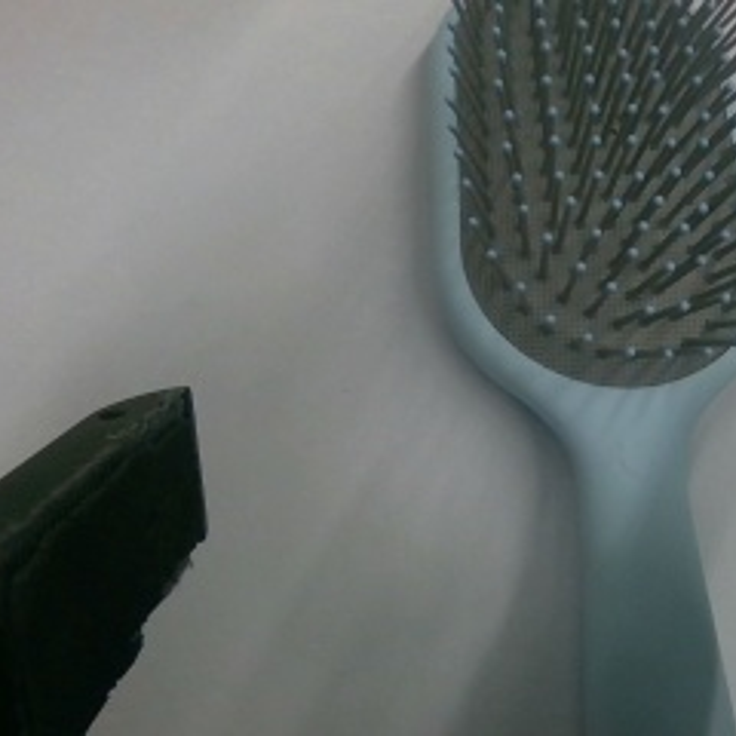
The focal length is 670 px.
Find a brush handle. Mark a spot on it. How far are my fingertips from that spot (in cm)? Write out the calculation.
Where the fingertips would meet: pixel (522, 411), depth: about 11.4 cm
Brush handle: pixel (654, 667), depth: about 11.2 cm
Forward = object depth - fingertip depth = 11.2 - 11.4 = -0.2 cm
Right of the fingertips: about 2.2 cm
Down from the fingertips: about 4.3 cm
Distance = sqrt(forward^2 + right^2 + down^2) = sqrt((-0.2)^2 + 2.2^2 + 4.3^2) = 4.8 cm
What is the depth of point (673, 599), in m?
0.116
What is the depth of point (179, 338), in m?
0.144
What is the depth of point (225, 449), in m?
0.137
